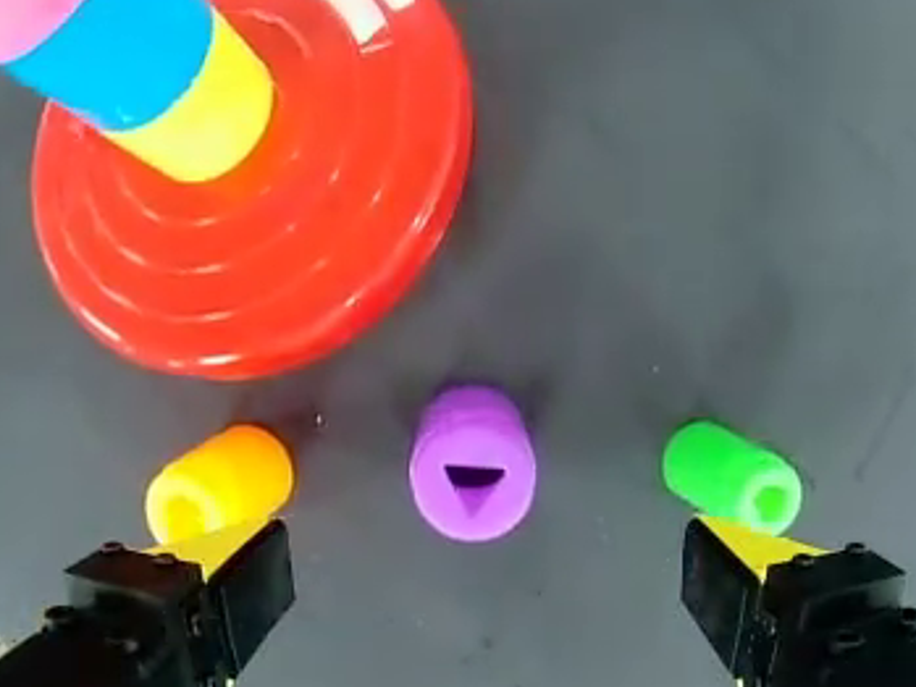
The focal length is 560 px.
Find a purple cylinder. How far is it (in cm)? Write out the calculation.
Position in the image: (473, 454)
Edges: (410, 464), (534, 464)
Span in the image = 534 − 410 = 124 px
True span ≈ 3.0 cm
Distance from the camera = focal length × true span / span in the image = 560 × 3.0 / 124 = 13.5 cm
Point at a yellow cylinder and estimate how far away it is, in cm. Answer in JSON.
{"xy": [234, 481], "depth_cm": 13.9}
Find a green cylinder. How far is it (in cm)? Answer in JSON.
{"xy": [717, 473], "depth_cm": 15.1}
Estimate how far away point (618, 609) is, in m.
0.19
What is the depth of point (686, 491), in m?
0.17
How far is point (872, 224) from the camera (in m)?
0.20
